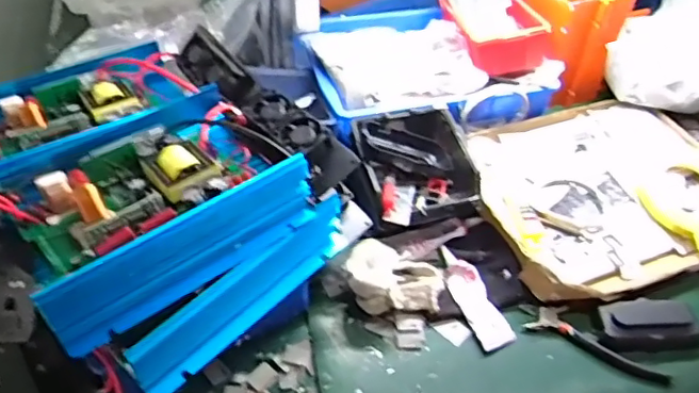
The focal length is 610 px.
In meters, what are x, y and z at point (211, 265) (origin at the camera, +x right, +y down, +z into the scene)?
(-0.109, 0.055, 0.493)

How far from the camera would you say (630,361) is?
55.7cm

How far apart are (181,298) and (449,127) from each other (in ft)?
1.20

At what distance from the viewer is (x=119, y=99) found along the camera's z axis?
64.7cm

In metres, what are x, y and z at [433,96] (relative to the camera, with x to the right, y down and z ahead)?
(0.100, -0.119, 0.725)

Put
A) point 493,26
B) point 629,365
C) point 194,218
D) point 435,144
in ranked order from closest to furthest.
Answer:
point 194,218 < point 629,365 < point 435,144 < point 493,26

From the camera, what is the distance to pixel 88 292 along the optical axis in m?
0.43

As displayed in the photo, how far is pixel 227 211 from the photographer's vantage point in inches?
19.37

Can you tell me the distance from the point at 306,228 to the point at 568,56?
462 mm

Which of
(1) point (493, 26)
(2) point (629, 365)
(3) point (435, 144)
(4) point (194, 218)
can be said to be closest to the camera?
(4) point (194, 218)

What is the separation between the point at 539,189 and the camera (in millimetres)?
703

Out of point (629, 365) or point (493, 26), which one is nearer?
point (629, 365)

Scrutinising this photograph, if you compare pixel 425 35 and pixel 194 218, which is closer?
pixel 194 218

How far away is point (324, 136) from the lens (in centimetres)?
54.7

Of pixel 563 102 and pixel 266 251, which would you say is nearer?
pixel 266 251

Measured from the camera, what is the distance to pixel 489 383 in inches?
22.04

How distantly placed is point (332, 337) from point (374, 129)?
8.93 inches

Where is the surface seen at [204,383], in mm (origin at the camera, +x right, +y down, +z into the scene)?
(-133, 172, 566)

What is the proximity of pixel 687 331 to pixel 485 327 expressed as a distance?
19.3 centimetres

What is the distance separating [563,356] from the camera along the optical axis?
0.57 m

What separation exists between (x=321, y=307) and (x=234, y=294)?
13.1 centimetres

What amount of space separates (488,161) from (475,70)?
110 mm

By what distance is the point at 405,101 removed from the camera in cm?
72.4
